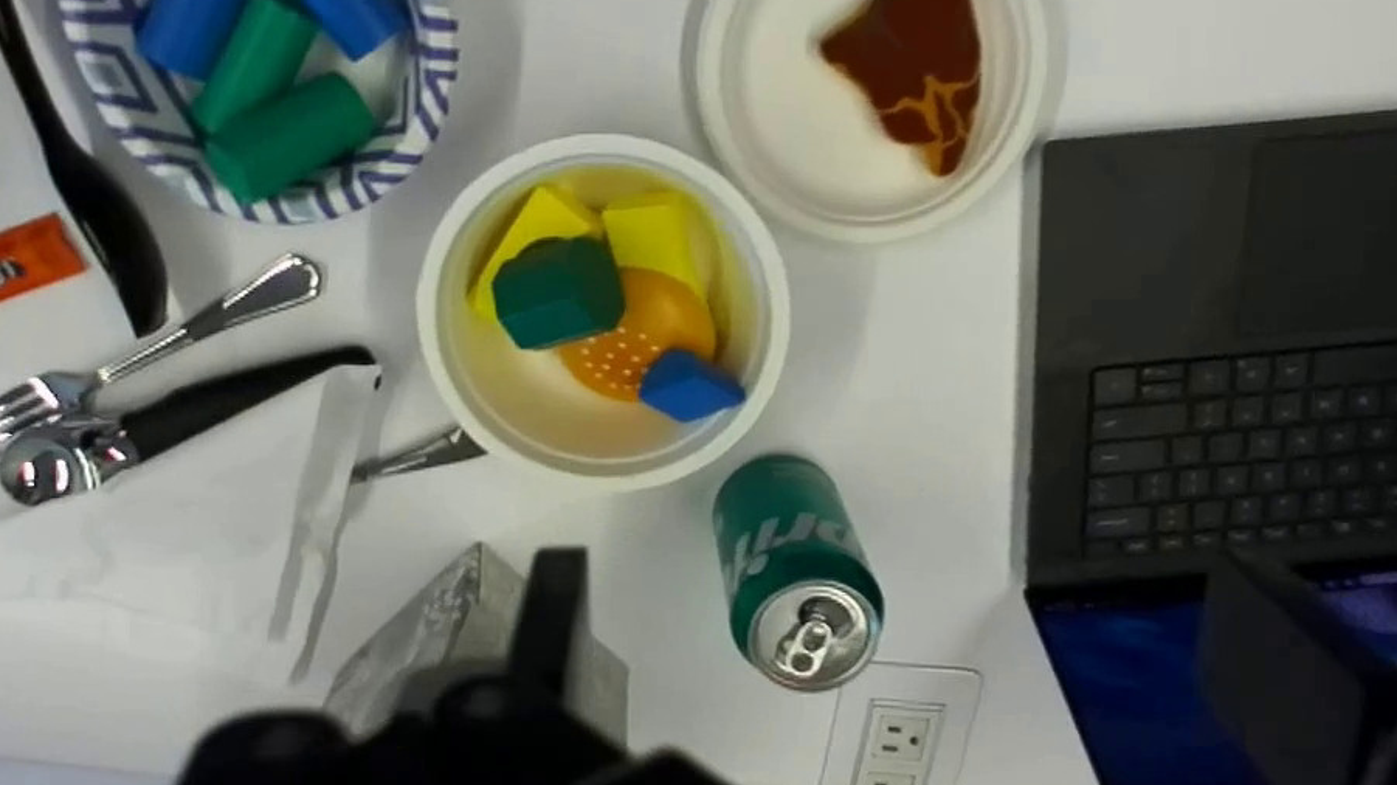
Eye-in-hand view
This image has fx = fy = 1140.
**Please compute the straight-line distance between the green soda can near [782, 522] and the blue-patterned bowl near [431, 75].
[A] 14.6 cm
[B] 23.8 cm
[C] 39.0 cm
[D] 8.9 cm**
[B] 23.8 cm

**What's the distance to the green soda can near [782, 522] from the camera position?
[A] 20.0 cm
[B] 12.5 cm
[C] 31.9 cm
[D] 51.0 cm**
[D] 51.0 cm

**Before I do anything, I need to know how wide the green soda can near [782, 522] is.
[A] 3.7 cm
[B] 6.3 cm**
[B] 6.3 cm

**Guess how far the white bowl near [450, 370] is from the lens.
[A] 48.6 cm
[B] 86.0 cm**
[A] 48.6 cm

